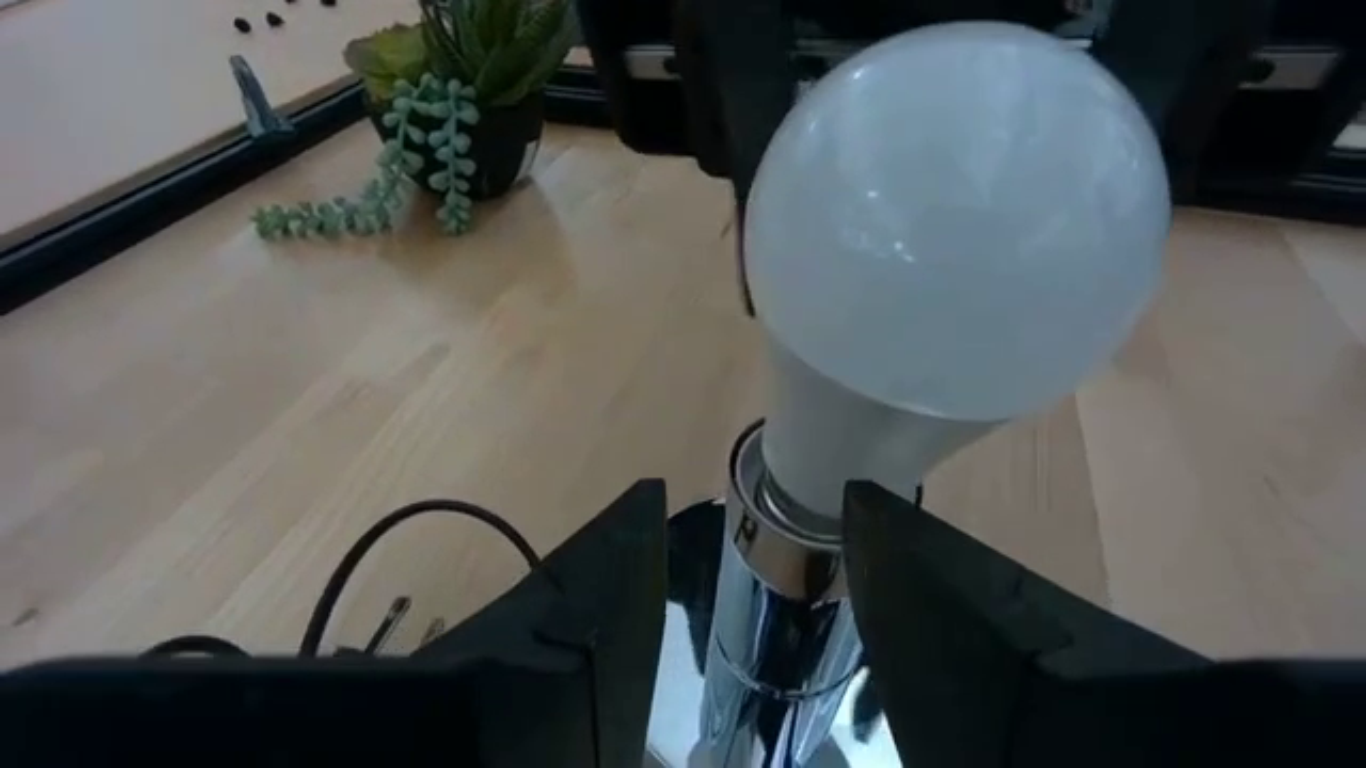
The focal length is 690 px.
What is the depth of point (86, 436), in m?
0.256
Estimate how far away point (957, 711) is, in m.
0.069
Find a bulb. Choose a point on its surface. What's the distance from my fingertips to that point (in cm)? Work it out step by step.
Where the fingertips would meet: pixel (753, 511), depth: about 11.0 cm
Bulb: pixel (961, 210), depth: about 7.1 cm
Forward = object depth - fingertip depth = 7.1 - 11.0 = -3.9 cm
Right of the fingertips: about 1.8 cm
Down from the fingertips: about -3.8 cm
Distance = sqrt(forward^2 + right^2 + down^2) = sqrt((-3.9)^2 + 1.8^2 + (-3.8)^2) = 5.7 cm
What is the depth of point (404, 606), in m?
0.199
